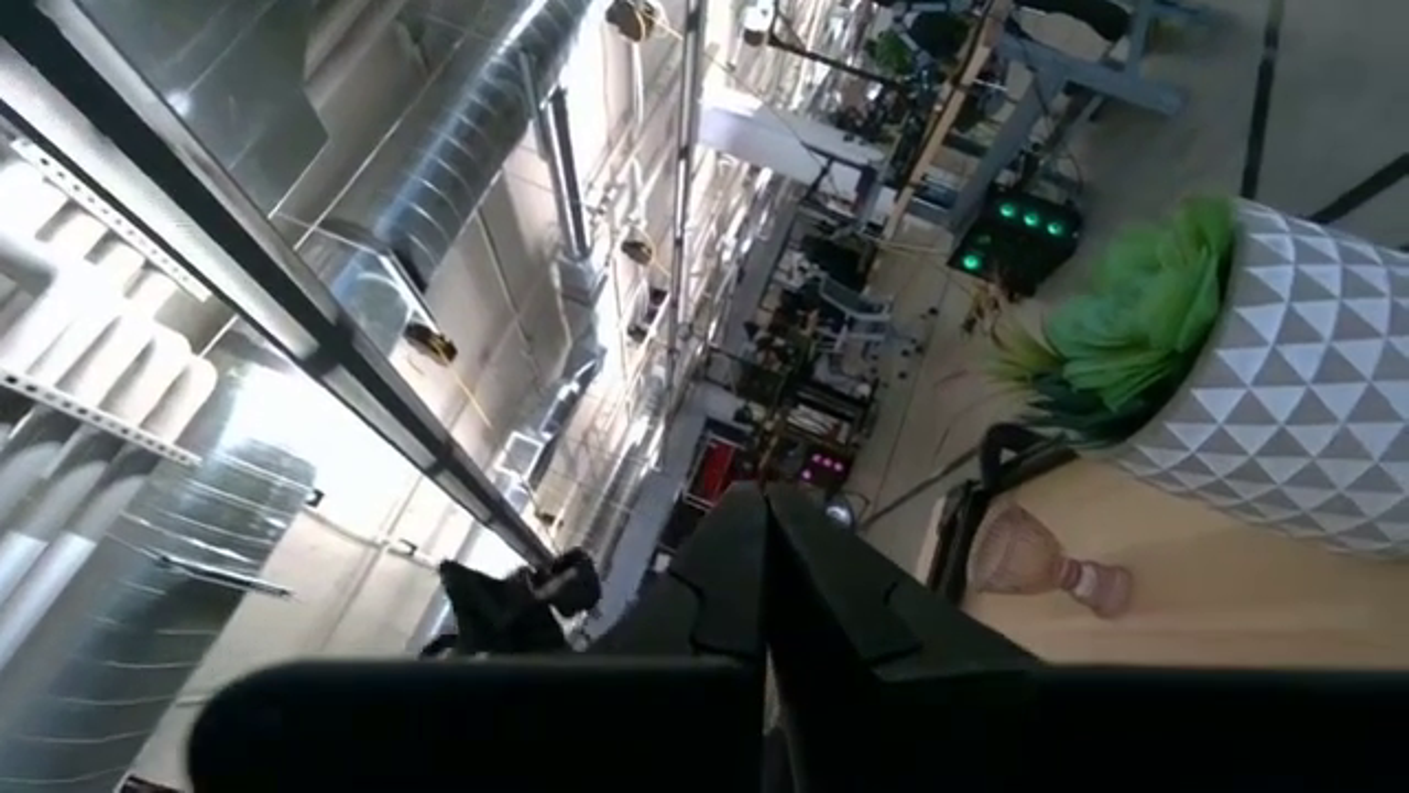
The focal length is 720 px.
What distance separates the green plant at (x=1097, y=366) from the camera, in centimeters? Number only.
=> 29.7
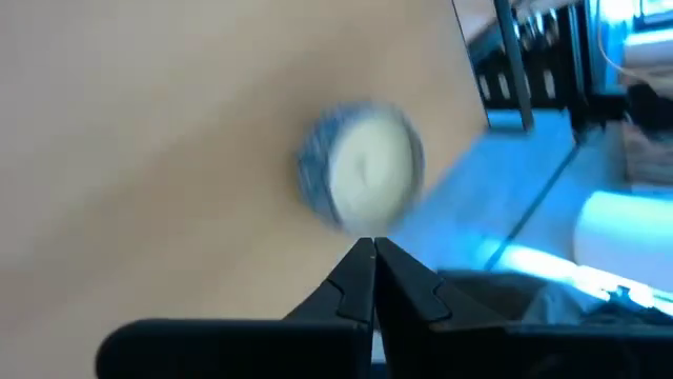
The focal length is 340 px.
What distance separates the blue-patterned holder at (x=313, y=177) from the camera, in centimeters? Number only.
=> 16.1
